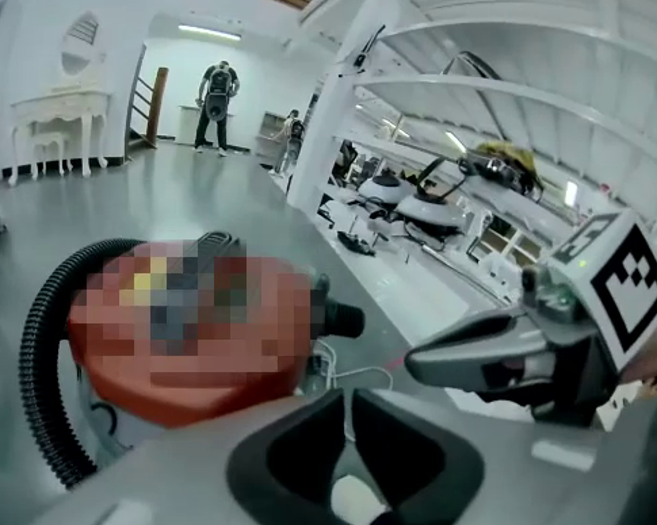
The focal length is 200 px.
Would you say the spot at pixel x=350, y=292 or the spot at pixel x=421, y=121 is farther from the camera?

The spot at pixel x=421, y=121

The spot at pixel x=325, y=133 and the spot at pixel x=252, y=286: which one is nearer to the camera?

The spot at pixel x=252, y=286

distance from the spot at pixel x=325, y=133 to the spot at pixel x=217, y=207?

1.01 m

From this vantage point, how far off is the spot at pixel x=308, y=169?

1.66 m

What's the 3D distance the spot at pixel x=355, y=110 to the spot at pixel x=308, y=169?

0.63 m

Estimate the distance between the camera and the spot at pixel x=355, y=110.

1.49 m

